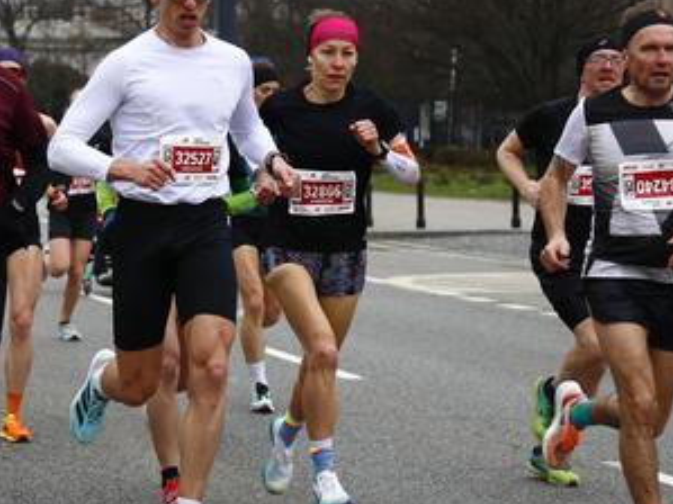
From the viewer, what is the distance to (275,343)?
13773mm

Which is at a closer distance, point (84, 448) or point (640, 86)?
point (640, 86)

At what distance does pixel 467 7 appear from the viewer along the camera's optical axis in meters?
56.8

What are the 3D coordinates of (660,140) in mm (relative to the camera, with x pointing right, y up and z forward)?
(1043, 360, 6709)

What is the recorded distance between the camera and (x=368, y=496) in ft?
26.5

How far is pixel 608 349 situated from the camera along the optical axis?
6718 mm

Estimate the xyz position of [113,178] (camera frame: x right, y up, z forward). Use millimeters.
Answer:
(-713, 234, 6591)

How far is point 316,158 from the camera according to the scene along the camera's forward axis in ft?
25.4

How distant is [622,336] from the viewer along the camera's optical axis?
6656 millimetres

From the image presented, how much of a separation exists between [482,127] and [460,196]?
112 feet

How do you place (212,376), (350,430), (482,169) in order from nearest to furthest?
1. (212,376)
2. (350,430)
3. (482,169)

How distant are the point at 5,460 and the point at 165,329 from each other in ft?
6.89

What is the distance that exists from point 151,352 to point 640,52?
189 cm

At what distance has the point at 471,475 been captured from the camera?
8639 mm

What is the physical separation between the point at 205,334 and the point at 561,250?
4.66 feet

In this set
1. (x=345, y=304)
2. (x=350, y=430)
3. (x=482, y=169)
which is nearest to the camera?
(x=345, y=304)

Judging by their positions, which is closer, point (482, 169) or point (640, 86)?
point (640, 86)

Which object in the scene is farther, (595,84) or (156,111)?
(595,84)

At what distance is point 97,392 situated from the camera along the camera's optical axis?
759cm

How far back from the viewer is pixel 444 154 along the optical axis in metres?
62.4

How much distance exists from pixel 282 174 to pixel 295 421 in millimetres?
1352

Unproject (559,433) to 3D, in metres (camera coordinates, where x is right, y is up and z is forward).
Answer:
(0.85, -0.69, 7.95)

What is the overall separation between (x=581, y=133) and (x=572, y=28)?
2015 inches
